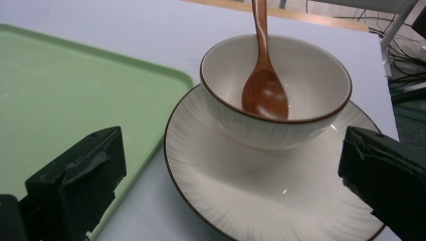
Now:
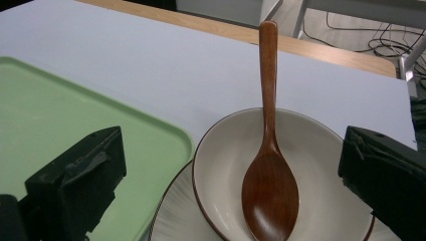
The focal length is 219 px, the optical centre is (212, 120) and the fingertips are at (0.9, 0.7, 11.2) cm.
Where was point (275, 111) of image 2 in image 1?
[268, 36]
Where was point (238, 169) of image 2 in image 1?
[238, 89]
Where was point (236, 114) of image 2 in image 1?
[231, 40]
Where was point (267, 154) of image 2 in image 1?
[262, 69]
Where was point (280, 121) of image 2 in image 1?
[274, 46]
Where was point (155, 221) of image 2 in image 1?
[166, 135]
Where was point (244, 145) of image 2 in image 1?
[241, 71]
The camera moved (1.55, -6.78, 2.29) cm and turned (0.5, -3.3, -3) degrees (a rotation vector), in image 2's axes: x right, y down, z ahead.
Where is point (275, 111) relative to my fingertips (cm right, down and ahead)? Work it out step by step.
Same point in image 1: (268, 36)
Lens distortion: small
Corrected for the turn = (268, 36) rotated by (-0.5, 3.3, 3) degrees = (286, 40)
Disparity in y = 40 - 111 = -71 px
Pixels from centre = 40 - 120 = -80 px
Depth = (focal length × move down - pixels from centre × move ahead) / disparity = (219 × (-6.78) - (-80) × 2.29) / (-71) = (-1484.82 - (-183.2)) / (-71) = -1301.62 / (-71) = 18.3 cm
Right of the camera = (x - centre x) × depth / focal length = (275 - 212) × 18.3 / 219 = 5.3 cm
Down from the camera = (y - centre y) × depth / focal length = (111 - 120) × 18.3 / 219 = -0.8 cm
Offset = (right, down, depth) - fingertips = (5.3, -0.8, 18.3) - (0.9, 0.7, 11.2) = (4.4, -1.5, 7.1) cm
If I closed now, would that point be between the fingertips? no
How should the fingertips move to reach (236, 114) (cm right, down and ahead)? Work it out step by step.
Same point in image 1: (231, 40)
Lens distortion: small
Corrected for the turn = (231, 40) rotated by (-0.5, 3.3, 3) degrees = (248, 43)
Disparity in y = 43 - 114 = -71 px
Pixels from centre = 43 - 120 = -77 px
Depth = (focal length × move down - pixels from centre × move ahead) / disparity = (219 × (-6.78) - (-77) × 2.29) / (-71) = (-1484.82 - (-176.33)) / (-71) = -1308.49 / (-71) = 18.4 cm
Right of the camera = (x - centre x) × depth / focal length = (236 - 212) × 18.4 / 219 = 2.0 cm
Down from the camera = (y - centre y) × depth / focal length = (114 - 120) × 18.4 / 219 = -0.5 cm
Offset = (right, down, depth) - fingertips = (2.0, -0.5, 18.4) - (0.9, 0.7, 11.2) = (1.1, -1.2, 7.2) cm
If I closed now, would that point be between the fingertips? no
